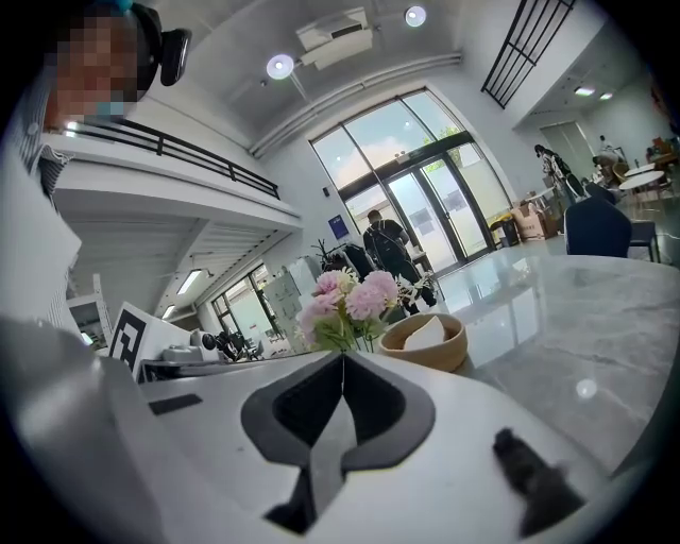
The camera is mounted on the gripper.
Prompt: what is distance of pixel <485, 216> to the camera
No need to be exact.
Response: From the viewpoint of this photo, pixel <485, 216> is 2.9 metres away.

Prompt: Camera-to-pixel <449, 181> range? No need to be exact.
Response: Pixel <449, 181> lies at roughly 3.0 metres from the camera.

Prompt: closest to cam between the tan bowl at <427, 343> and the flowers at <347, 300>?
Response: Between the tan bowl at <427, 343> and the flowers at <347, 300>, the one more in the foreground is the flowers.

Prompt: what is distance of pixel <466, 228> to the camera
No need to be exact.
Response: Pixel <466, 228> has a depth from the camera of 3.1 metres.

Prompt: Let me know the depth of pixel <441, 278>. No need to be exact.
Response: The distance between the lens and pixel <441, 278> is 3.2 metres.

